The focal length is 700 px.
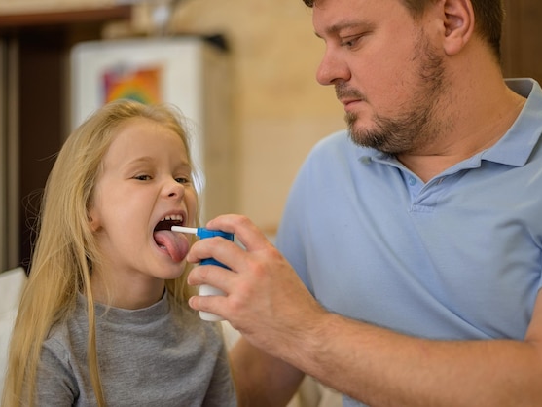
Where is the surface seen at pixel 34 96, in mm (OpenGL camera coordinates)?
(-1499, 676, -4493)

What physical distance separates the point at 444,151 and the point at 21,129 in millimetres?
3738

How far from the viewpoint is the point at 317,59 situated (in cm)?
406

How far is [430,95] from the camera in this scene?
1.25 metres

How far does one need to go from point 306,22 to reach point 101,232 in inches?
122

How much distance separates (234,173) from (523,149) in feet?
10.2

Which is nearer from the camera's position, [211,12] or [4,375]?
[4,375]

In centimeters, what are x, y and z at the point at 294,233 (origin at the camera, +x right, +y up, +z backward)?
(5, -6, -144)

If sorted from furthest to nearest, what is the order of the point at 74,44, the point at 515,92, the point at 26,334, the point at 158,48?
the point at 74,44, the point at 158,48, the point at 515,92, the point at 26,334

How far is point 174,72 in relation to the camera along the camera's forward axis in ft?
12.6

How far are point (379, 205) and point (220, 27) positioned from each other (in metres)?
3.16

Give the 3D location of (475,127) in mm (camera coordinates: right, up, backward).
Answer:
(366, 137, -1257)

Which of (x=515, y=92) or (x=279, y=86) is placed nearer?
(x=515, y=92)

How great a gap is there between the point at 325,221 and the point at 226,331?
1.23ft

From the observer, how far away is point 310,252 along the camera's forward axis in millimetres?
1369

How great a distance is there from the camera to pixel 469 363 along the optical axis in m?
0.98

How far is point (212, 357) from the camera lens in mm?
1274

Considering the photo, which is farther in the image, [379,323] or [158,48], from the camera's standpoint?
[158,48]

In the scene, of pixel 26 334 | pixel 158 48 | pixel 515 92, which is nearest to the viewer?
pixel 26 334

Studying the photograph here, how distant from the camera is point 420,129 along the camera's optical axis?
125cm

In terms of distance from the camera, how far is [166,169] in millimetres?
1233

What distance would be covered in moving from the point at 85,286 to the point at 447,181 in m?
0.64

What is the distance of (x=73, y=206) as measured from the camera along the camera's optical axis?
1199mm
